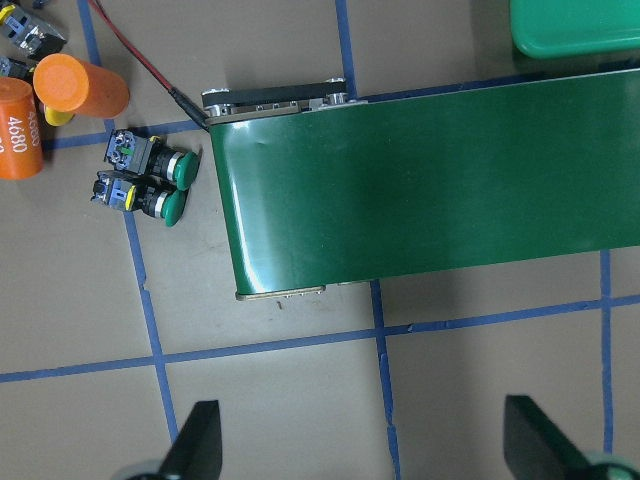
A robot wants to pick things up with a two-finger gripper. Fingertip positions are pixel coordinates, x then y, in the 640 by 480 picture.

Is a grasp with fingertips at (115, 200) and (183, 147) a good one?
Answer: No

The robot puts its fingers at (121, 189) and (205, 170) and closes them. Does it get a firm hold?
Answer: No

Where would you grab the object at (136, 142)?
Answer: [[145, 218], [153, 129]]

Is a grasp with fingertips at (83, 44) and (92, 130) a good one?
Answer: Yes

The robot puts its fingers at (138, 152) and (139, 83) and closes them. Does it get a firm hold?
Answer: No

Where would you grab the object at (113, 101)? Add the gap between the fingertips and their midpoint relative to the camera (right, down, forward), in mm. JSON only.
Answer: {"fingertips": [[75, 125], [85, 48]], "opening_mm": 67, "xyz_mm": [-213, -133, 403]}

